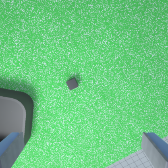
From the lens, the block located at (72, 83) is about 38.5 cm away.
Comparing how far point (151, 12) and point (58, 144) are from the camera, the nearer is point (151, 12).
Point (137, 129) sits 44.6 cm from the camera.
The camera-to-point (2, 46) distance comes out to 38.8 cm.
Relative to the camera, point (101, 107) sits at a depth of 42.8 cm.
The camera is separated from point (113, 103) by 42.7 cm.
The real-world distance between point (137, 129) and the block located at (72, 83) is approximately 26.0 cm.
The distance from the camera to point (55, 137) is 44.8 cm.
